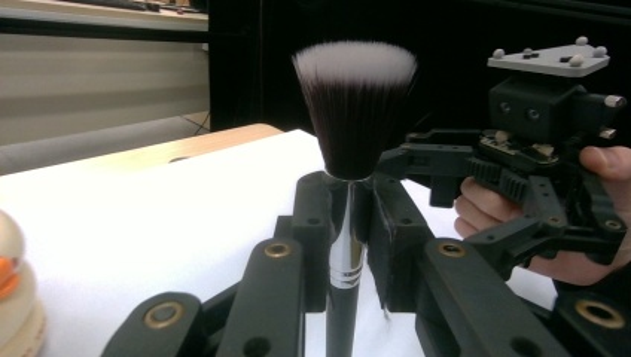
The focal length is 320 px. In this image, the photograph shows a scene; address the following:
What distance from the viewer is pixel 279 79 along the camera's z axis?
58.26 inches

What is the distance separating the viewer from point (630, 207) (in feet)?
0.656

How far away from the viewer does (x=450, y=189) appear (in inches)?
9.31

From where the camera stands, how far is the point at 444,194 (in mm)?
240

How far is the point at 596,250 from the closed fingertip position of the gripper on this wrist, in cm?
12.8

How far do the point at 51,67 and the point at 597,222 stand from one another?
161.7cm

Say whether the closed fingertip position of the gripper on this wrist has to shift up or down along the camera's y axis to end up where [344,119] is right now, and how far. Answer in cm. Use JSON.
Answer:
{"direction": "up", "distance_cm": 2.1}

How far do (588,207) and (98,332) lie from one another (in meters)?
0.318

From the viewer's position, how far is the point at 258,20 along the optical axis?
4.488ft

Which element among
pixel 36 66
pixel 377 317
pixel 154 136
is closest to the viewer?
pixel 377 317

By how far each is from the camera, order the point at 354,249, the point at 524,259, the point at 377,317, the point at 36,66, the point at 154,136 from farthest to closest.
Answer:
the point at 154,136, the point at 36,66, the point at 377,317, the point at 524,259, the point at 354,249

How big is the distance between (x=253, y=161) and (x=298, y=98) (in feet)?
3.118

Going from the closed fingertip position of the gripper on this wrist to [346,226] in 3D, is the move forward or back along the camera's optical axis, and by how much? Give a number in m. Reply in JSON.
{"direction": "back", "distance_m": 0.020}

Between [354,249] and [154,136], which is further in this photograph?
[154,136]

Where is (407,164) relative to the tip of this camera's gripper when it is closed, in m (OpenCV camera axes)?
(0.055, -0.016, 0.116)

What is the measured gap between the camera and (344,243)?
0.095 meters

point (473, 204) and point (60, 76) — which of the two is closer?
point (473, 204)

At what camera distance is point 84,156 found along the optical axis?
5.044 ft

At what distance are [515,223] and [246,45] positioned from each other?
4.664ft

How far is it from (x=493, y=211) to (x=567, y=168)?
51 mm

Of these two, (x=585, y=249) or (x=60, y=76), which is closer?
(x=585, y=249)

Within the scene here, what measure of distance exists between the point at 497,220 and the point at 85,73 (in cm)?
159.6

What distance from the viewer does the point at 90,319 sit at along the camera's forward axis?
0.238 meters

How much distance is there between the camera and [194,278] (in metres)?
0.288

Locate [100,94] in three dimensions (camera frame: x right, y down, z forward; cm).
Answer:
(-93.3, -36.4, 139.3)

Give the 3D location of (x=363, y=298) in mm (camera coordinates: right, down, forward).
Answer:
(47, 114, 304)

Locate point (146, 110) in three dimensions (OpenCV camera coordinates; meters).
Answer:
(-0.838, -0.336, 1.601)
